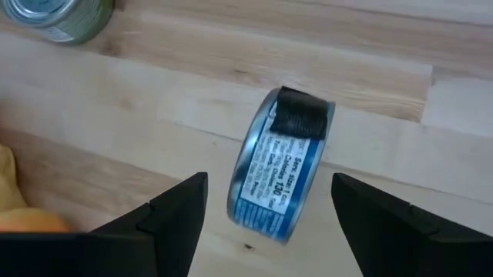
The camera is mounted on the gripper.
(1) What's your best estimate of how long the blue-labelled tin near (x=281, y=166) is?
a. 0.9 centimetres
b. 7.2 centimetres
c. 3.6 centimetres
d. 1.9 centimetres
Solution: b
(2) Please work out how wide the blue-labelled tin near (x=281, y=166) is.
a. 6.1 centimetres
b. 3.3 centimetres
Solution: b
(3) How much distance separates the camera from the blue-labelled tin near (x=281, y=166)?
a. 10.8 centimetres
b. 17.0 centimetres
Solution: a
